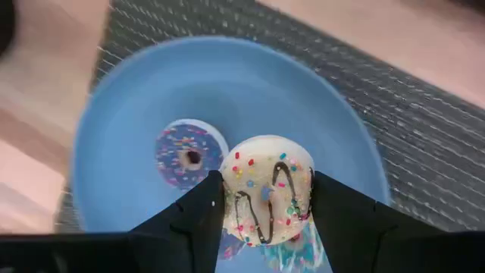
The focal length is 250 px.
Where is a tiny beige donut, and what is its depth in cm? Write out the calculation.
Position in the image: (267, 169)
Opposite edges: (265, 136), (271, 244)
Apparent span = √((271 - 265)² + (244 - 136)²) = 108 px
Actual span ≈ 4.3 cm
Distance = focal length × actual span / apparent span = 250 × 4.3 / 108 = 10.0 cm
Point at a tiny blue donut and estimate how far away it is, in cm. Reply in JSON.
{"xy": [192, 150], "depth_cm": 15.4}
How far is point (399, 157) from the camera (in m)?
0.145
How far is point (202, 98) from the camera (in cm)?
15.7
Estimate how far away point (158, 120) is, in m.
0.170
